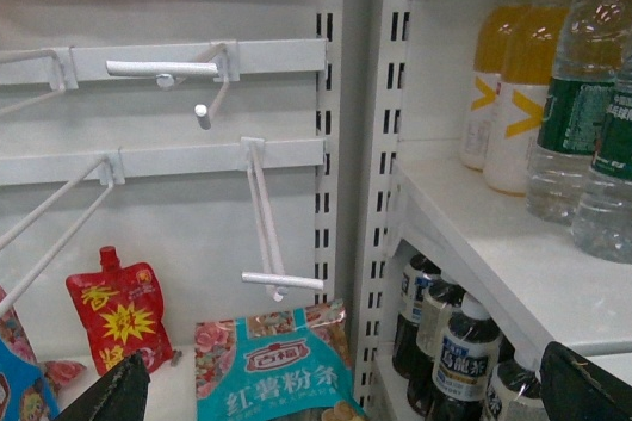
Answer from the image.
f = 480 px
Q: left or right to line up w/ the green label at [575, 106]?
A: right
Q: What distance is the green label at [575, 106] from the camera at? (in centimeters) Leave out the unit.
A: 36.1
